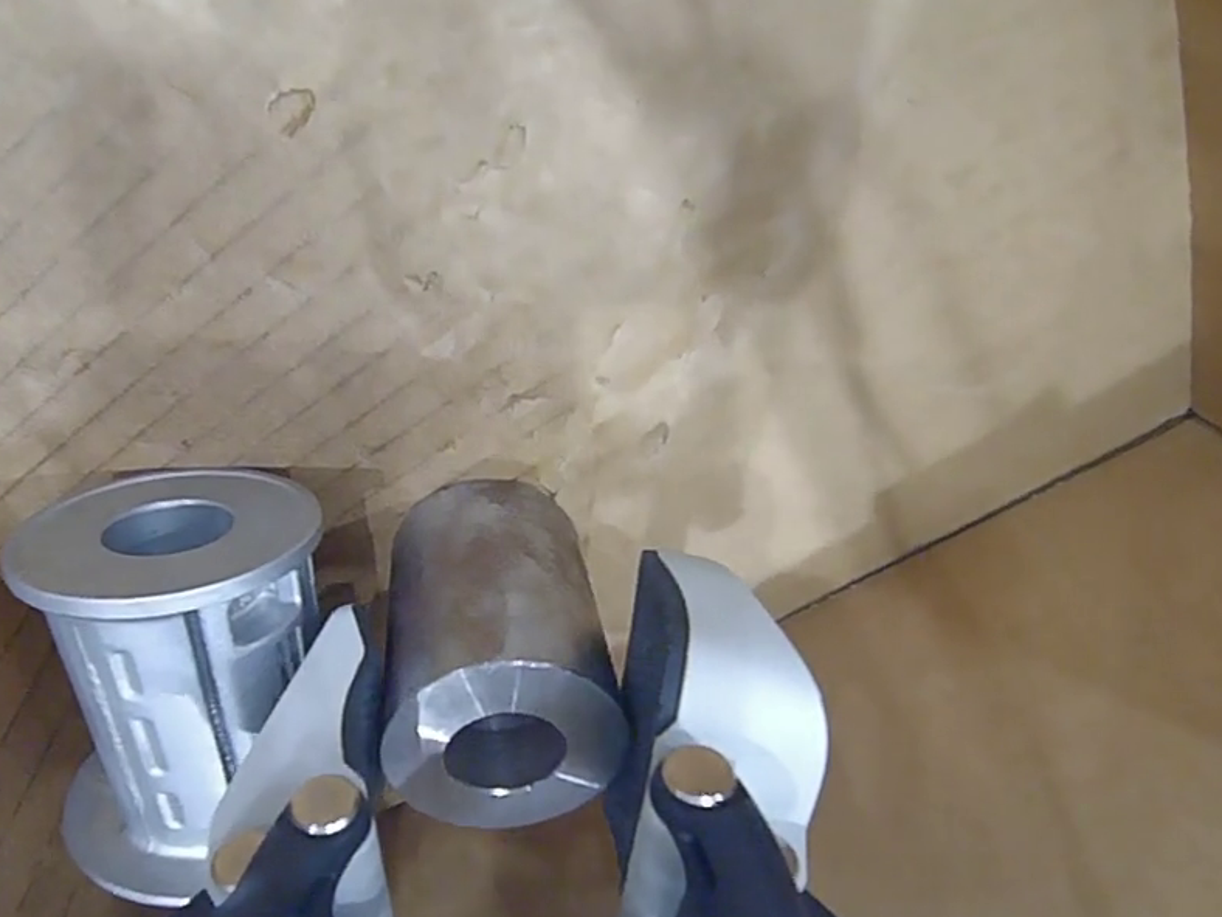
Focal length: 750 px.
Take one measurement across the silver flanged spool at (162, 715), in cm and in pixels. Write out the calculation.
Real span ≈ 7.2 cm
Edge pixels: (162, 469), (162, 905)
Apparent span = 905 - 469 = 436 px
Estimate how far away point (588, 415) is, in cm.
13.5
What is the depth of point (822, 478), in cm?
14.9
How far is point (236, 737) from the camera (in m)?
0.115
